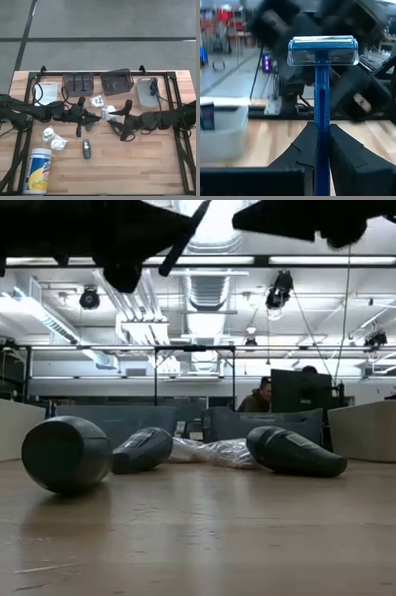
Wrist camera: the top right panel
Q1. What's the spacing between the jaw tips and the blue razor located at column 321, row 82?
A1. The gap between the jaw tips and the blue razor located at column 321, row 82 is about 3.1 centimetres.

